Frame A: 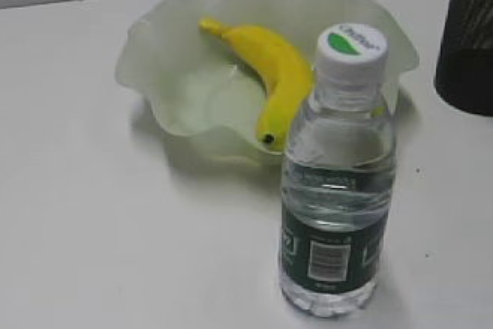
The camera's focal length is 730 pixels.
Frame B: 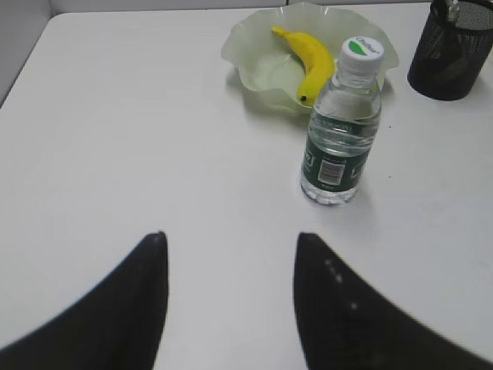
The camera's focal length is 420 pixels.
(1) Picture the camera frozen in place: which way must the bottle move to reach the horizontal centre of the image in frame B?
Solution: Left
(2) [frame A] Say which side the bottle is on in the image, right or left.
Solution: Right
